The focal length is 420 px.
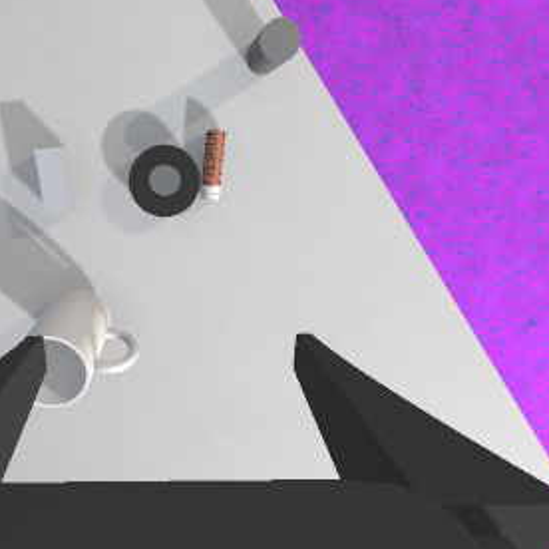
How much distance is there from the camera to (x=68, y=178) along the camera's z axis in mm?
372

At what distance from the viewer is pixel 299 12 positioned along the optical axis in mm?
1102

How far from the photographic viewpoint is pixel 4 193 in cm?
36.7

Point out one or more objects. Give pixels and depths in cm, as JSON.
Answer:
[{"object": "cylinder", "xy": [273, 46], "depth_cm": 32.4}, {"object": "mug", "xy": [84, 333], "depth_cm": 34.9}, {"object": "battery", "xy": [213, 164], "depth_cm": 39.1}]

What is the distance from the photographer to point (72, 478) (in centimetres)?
48.8

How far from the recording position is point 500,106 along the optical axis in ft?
4.293

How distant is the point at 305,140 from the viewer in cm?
42.3

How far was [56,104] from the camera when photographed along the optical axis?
354mm
